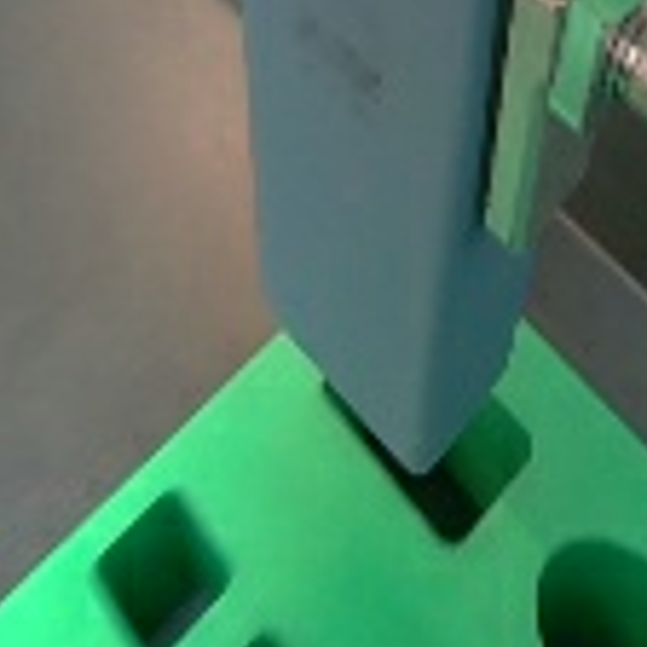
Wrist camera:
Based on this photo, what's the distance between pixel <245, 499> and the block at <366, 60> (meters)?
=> 0.13 m
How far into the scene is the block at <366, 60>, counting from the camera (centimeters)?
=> 13 cm
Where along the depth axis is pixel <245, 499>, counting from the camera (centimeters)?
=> 24 cm
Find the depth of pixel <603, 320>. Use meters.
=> 0.32 m
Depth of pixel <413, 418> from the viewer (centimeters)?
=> 17 cm
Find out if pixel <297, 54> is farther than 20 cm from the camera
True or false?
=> false
